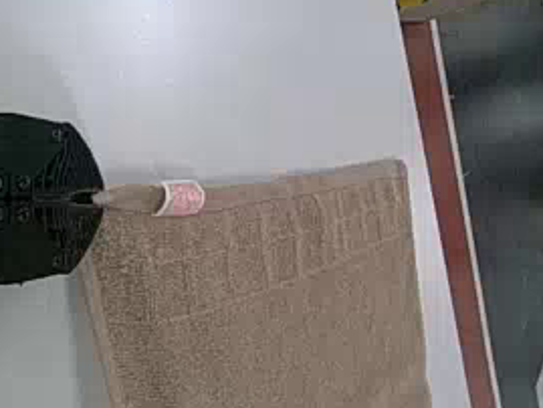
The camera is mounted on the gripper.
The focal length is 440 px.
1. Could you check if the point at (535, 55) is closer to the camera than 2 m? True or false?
False
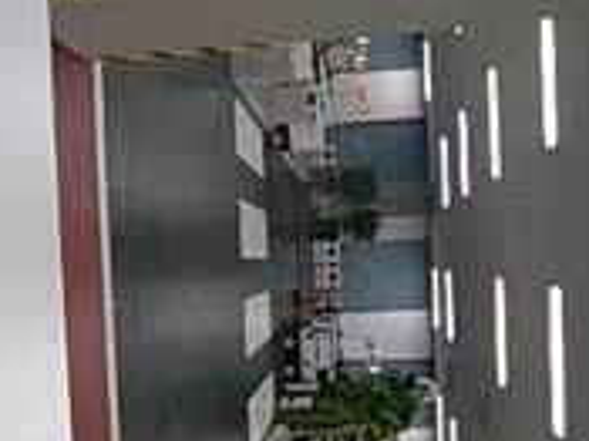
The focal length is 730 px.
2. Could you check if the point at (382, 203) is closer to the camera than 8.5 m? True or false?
False
